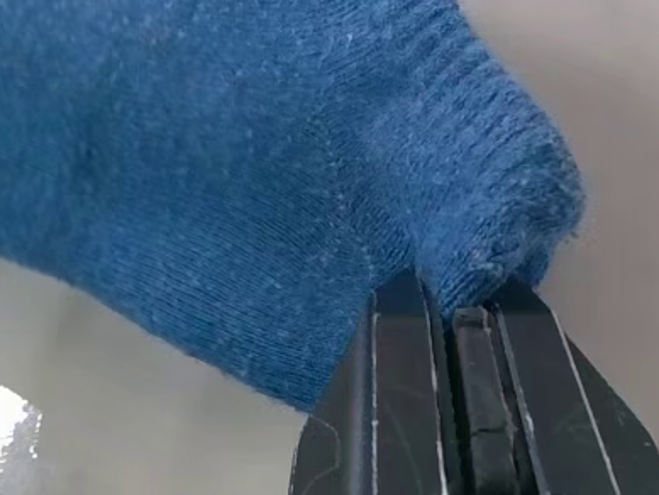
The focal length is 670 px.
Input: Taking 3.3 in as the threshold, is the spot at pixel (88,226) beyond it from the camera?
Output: Yes.
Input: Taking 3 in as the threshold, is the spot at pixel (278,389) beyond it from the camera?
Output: Yes.
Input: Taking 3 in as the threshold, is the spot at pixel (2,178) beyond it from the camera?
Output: Yes.
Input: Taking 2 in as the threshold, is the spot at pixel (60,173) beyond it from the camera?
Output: Yes.
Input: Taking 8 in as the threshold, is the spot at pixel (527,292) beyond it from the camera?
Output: No.
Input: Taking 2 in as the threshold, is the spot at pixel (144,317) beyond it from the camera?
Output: Yes.
